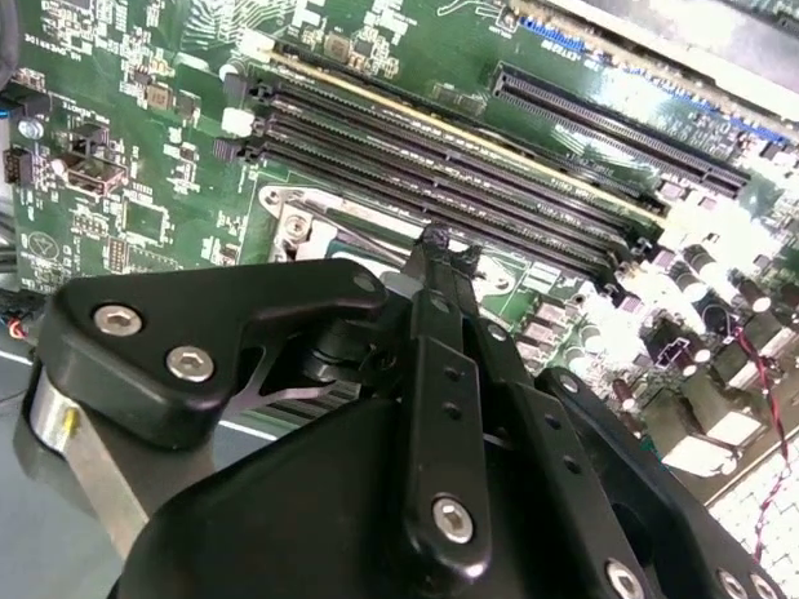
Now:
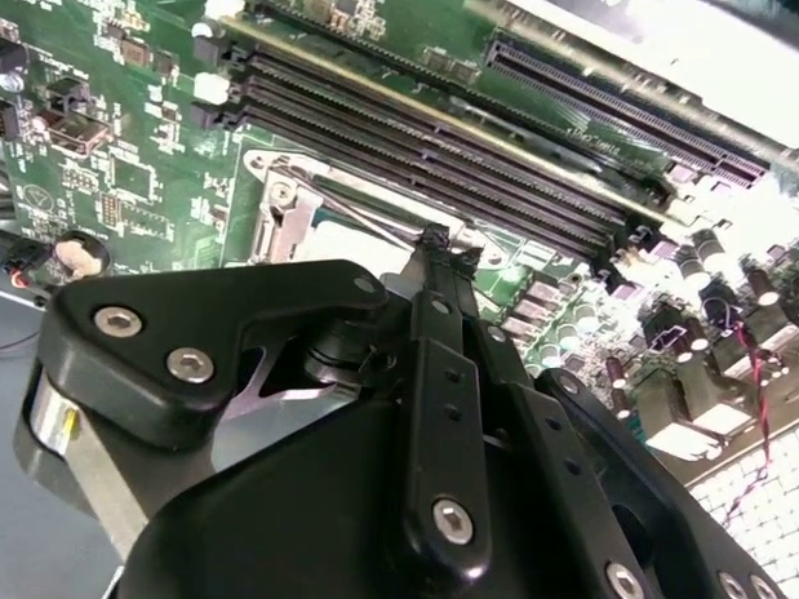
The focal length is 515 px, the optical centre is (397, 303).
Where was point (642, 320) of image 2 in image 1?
[644, 338]
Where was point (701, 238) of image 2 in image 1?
[693, 252]
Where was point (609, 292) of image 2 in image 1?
[616, 305]
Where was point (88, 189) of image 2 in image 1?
[97, 234]
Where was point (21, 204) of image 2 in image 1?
[24, 253]
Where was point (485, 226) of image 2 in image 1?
[493, 251]
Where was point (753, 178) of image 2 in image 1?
[737, 189]
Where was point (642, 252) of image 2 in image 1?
[643, 264]
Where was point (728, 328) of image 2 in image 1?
[730, 335]
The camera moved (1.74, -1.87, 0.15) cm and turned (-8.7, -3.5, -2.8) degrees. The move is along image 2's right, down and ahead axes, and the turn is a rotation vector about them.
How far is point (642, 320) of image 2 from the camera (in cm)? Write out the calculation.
Same point in image 1: (644, 338)
Lens distortion: small
Corrected for the turn = (644, 338) rotated by (8.7, 3.5, 2.8) degrees = (684, 273)
Disparity in y = 273 - 320 = -47 px
Pixels from centre = 273 - 303 = -30 px
Depth = (focal length · move down - pixels from centre · move ahead) / disparity = (515 · (-1.87) - (-30) · 0.15) / (-47) = (-963.05 - (-4.5)) / (-47) = -958.55 / (-47) = 20.4 cm
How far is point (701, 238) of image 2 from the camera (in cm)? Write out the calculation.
Same point in image 1: (693, 252)
Lens distortion: small
Corrected for the turn = (693, 252) rotated by (8.7, 3.5, 2.8) degrees = (749, 184)
Disparity in y = 184 - 238 = -54 px
Pixels from centre = 184 - 303 = -119 px
Depth = (focal length · move down - pixels from centre · move ahead) / disparity = (515 · (-1.87) - (-119) · 0.15) / (-54) = (-963.05 - (-17.85)) / (-54) = -945.2 / (-54) = 17.5 cm
